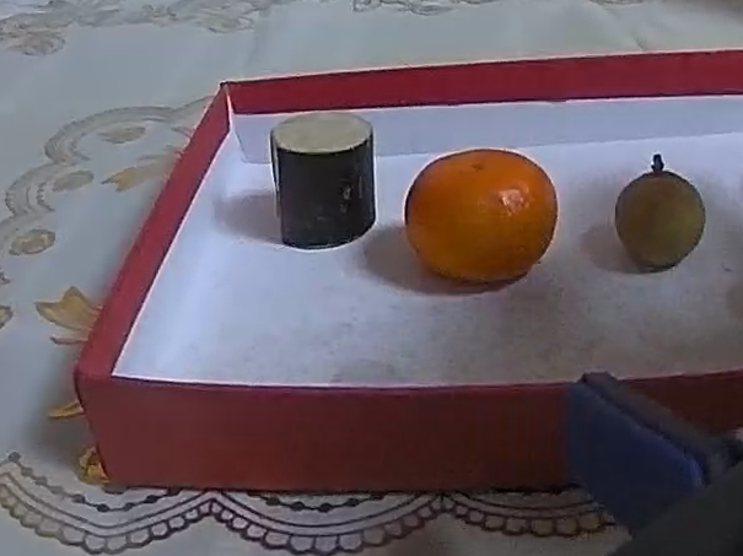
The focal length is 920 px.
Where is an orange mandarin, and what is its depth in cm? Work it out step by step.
Location: (479, 214)
Opposite edges: (404, 218), (558, 218)
Size in the image = 558 - 404 = 154 px
Actual size ~ 4.6 cm
Depth = focal length * actual size / size in the image = 920 * 4.6 / 154 = 27.5 cm
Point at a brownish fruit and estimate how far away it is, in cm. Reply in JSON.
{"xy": [657, 220], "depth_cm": 25.3}
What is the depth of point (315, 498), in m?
0.20
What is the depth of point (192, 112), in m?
0.43
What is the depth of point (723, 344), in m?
0.22
